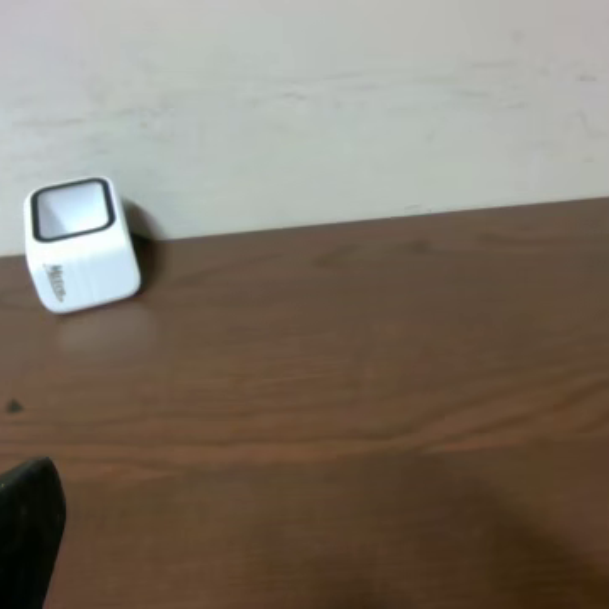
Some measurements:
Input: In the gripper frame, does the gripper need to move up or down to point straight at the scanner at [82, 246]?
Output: Down.
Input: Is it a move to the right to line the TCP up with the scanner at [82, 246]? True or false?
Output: False.
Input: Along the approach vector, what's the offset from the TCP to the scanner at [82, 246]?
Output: 37.2cm.
